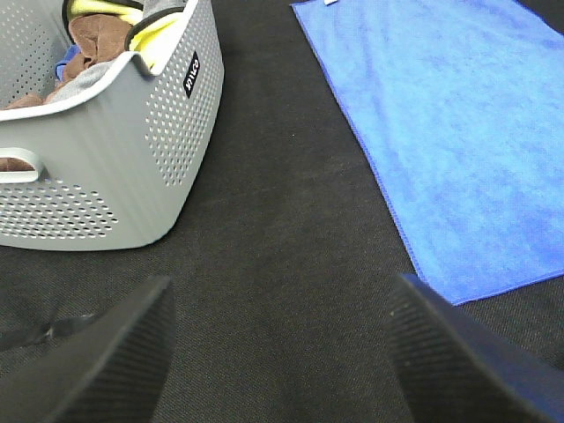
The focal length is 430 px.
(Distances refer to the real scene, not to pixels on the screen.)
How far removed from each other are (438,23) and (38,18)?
1.807 ft

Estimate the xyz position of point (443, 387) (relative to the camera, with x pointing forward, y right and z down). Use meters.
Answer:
(0.088, 0.033, 0.039)

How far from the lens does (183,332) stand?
15.20 inches

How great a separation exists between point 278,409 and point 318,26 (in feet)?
1.816

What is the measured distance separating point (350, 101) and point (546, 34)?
292 millimetres

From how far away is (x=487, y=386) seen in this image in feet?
0.230

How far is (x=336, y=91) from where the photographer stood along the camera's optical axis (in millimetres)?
577

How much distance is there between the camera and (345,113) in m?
0.547

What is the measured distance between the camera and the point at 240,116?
570 mm

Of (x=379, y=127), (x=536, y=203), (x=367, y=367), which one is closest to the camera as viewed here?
(x=367, y=367)

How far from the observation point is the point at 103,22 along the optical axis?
0.553 metres

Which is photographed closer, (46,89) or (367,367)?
(367,367)

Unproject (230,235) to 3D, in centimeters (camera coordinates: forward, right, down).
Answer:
(44.8, -5.1, 4.5)

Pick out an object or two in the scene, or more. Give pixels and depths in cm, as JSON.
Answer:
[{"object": "towel", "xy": [458, 132], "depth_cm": 50.1}]

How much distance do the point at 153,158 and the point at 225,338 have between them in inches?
6.77

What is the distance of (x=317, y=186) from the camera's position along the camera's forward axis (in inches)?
18.76

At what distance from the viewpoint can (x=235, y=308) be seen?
1.295 feet

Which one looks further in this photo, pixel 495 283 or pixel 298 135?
pixel 298 135
